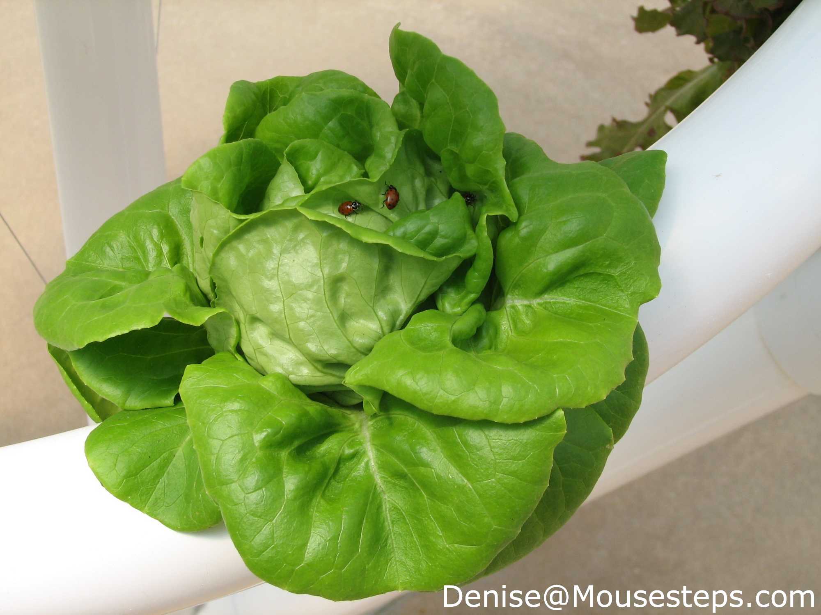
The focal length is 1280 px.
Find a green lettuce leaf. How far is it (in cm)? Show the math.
Pixel: (358, 485)
Edges: (197, 452), (528, 515)
Apparent span = sqrt((528 - 197)**2 + (515 - 452)**2) = 337 px
Real span ~ 12.8 cm
Distance = focal length * real span / apparent span = 1280 * 12.8 / 337 = 48.6 cm
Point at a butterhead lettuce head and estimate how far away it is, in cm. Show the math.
Pixel: (364, 332)
Edges: (74, 391), (655, 268)
Apparent span = sqrt((655 - 74)**2 + (391 - 268)**2) = 594 px
Real span ~ 23.4 cm
Distance = focal length * real span / apparent span = 1280 * 23.4 / 594 = 50.4 cm
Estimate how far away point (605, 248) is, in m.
0.50
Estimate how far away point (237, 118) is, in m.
0.53
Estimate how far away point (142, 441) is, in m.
0.51
